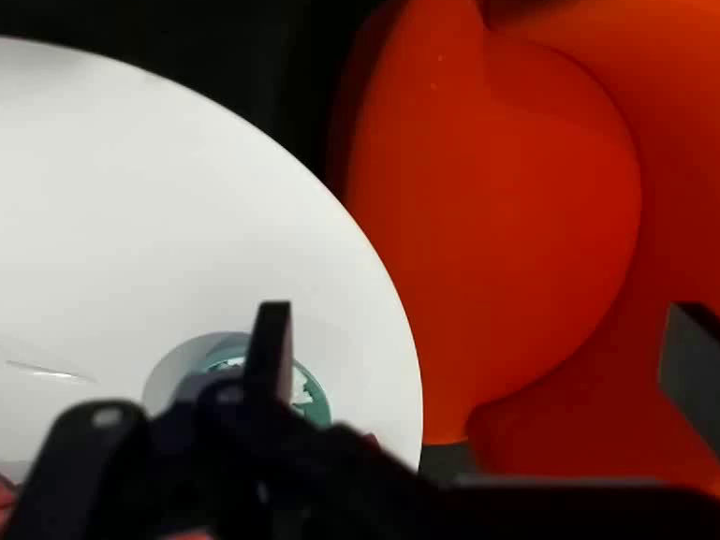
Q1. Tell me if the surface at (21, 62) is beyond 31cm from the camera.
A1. yes

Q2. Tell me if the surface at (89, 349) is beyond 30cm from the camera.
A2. yes

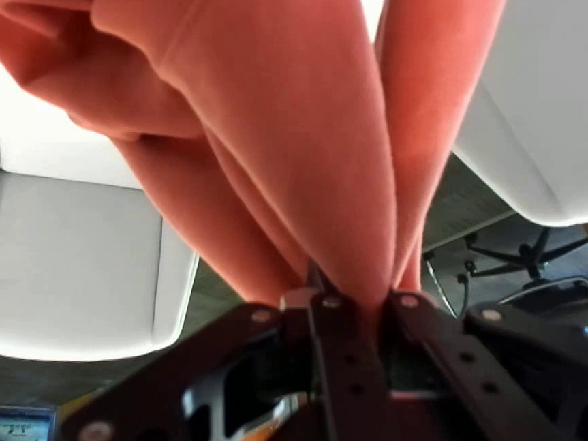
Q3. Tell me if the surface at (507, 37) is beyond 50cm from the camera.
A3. yes

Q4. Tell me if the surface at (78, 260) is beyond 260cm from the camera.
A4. no

